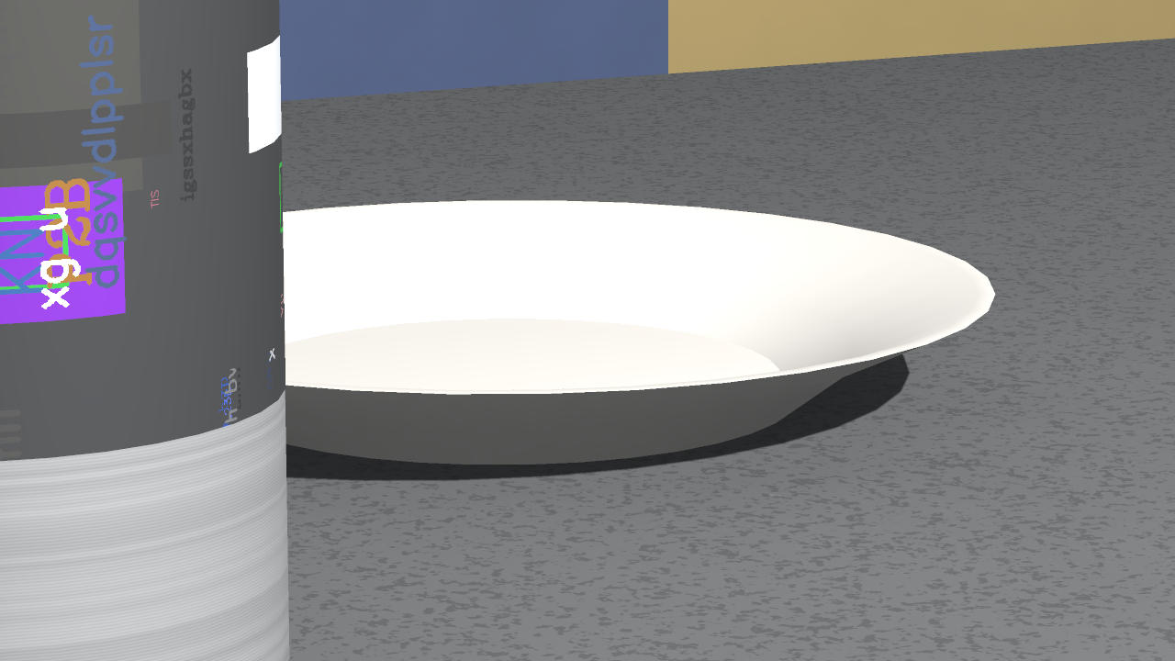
The range from the camera to the surface at (659, 380) is 787 mm.
From the lens, the plate at (587, 325) is about 835 mm away.
The surface at (531, 283) sits 851 mm from the camera.
The picture puts the surface at (609, 326) at a depth of 834 mm.
Measured from the camera, the closer of the surface at (899, 52) and the surface at (1106, 104) is the surface at (1106, 104).
